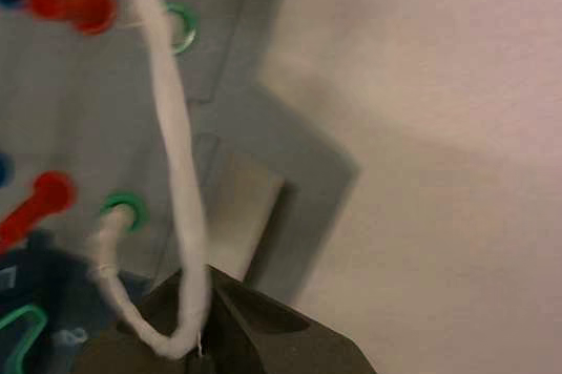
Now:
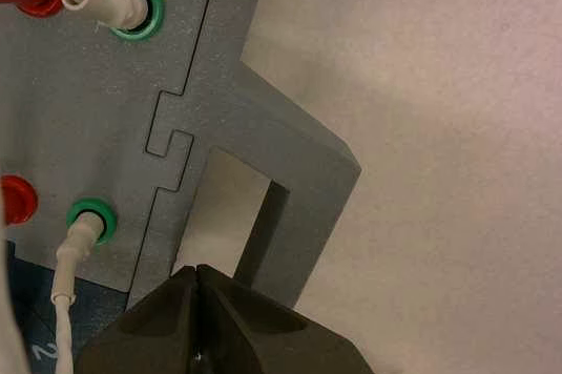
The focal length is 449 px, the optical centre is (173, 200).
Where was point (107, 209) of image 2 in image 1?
[139, 202]
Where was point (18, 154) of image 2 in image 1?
[61, 153]
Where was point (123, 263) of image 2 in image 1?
[149, 252]
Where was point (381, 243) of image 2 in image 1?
[386, 254]
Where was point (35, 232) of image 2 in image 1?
[72, 223]
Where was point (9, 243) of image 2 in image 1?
[49, 232]
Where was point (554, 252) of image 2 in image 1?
[549, 267]
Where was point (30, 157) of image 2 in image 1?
[74, 154]
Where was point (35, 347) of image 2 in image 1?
[63, 331]
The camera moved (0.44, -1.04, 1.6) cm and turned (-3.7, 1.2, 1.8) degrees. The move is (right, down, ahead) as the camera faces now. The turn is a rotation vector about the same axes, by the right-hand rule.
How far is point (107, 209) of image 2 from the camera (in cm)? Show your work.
Same point in image 1: (139, 202)
Lens distortion: small
Without the rotation = (139, 202) rotated by (3.7, -1.2, -1.8) degrees = (129, 174)
Shift in y = 174 - 209 = -35 px
Pixels from centre = 174 - 200 = -26 px
Depth = (focal length · move down - pixels from centre · move ahead) / shift = (449 · (-1.04) - (-26) · 1.6) / (-35) = (-466.96 - (-41.6)) / (-35) = -425.36 / (-35) = 12.2 cm
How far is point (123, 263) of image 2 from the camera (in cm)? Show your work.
Same point in image 1: (149, 252)
Lens distortion: small
Without the rotation = (149, 252) rotated by (3.7, -1.2, -1.8) degrees = (141, 224)
Shift in y = 224 - 263 = -39 px
Pixels from centre = 224 - 200 = 24 px
Depth = (focal length · move down - pixels from centre · move ahead) / shift = (449 · (-1.04) - 24 · 1.6) / (-39) = (-466.96 - 38.4) / (-39) = -505.36 / (-39) = 13.0 cm
